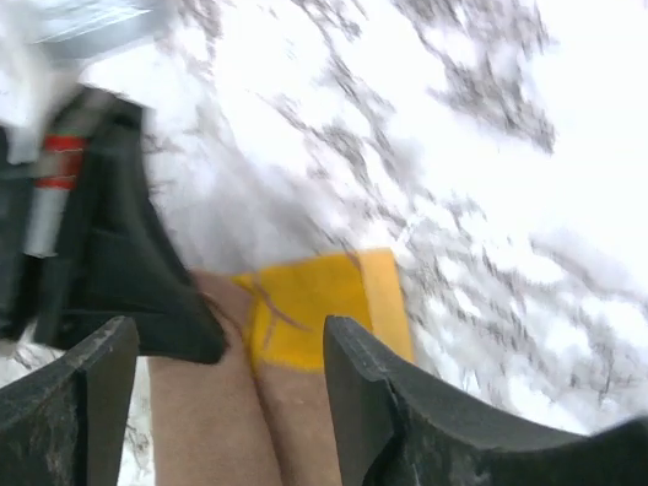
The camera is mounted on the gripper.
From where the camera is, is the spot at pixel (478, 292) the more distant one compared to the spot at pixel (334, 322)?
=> Yes.
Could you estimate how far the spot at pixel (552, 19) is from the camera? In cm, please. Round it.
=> 29 centimeters.
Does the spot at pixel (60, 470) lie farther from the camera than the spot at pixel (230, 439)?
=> No.
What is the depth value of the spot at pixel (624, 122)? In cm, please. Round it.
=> 27 centimeters.
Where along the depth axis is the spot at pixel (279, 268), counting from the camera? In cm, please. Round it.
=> 29 centimeters.
